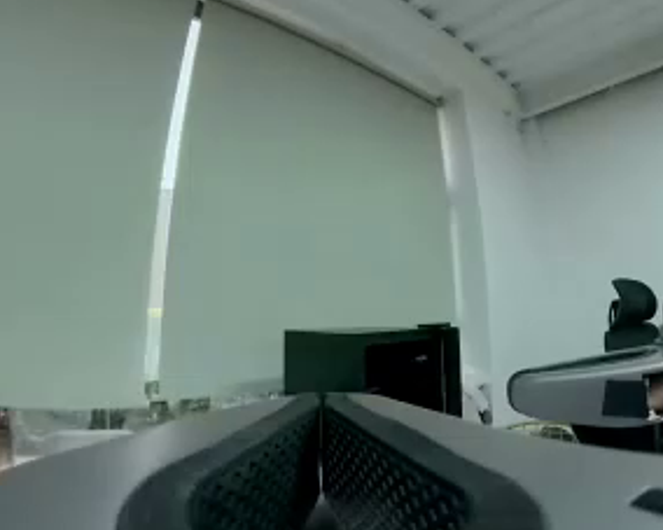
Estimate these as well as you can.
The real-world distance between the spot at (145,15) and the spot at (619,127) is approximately three hundred forty-two centimetres.
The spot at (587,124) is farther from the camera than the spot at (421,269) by fifty centimetres.
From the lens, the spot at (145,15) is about one hundred fifteen centimetres away.
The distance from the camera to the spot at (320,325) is one hundred fifty-five centimetres.
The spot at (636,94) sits two hundred eighteen centimetres from the camera.
